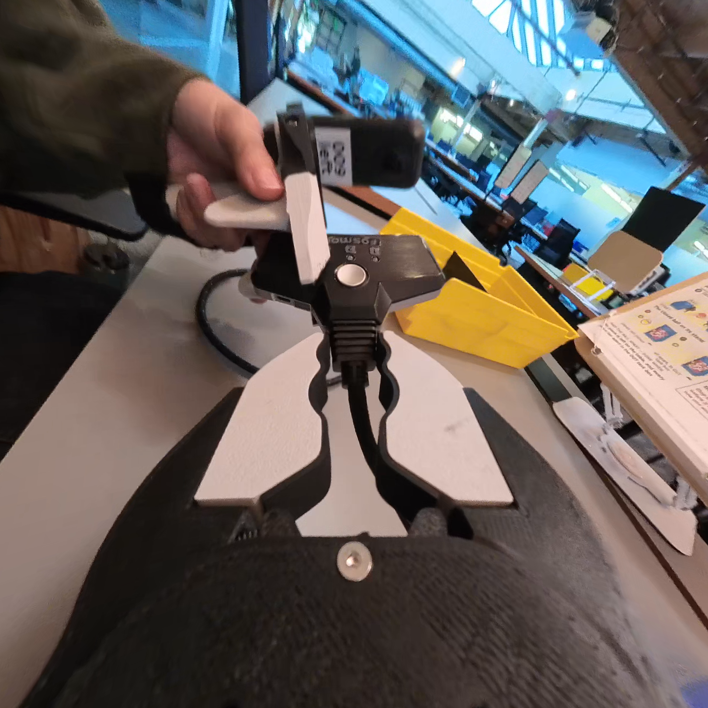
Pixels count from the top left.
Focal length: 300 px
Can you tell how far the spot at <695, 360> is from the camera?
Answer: 14.6 inches
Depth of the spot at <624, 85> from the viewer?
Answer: 189.4 inches
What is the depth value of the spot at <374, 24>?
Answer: 181.5 inches
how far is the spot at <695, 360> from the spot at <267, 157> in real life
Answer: 20.9 inches
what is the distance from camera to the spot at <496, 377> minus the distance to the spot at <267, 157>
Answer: 12.2 inches
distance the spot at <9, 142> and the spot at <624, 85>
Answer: 305.3 inches
